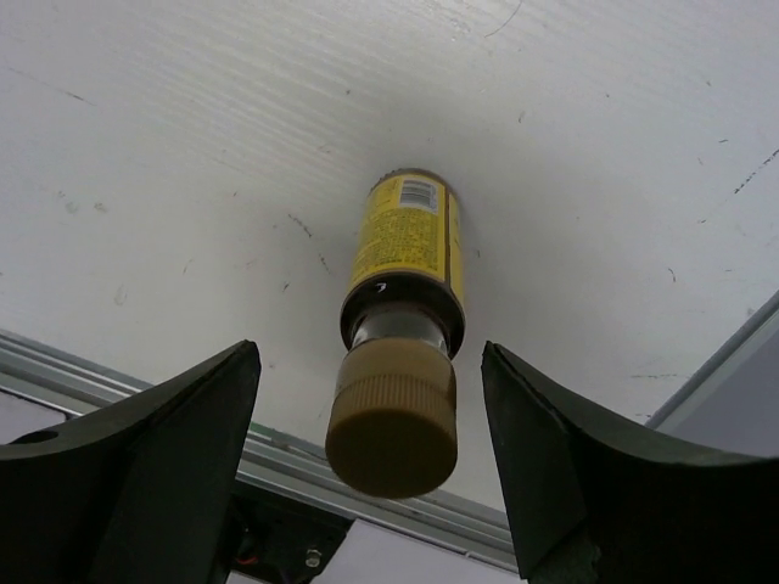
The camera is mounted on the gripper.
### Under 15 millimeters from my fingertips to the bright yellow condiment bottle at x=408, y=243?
no

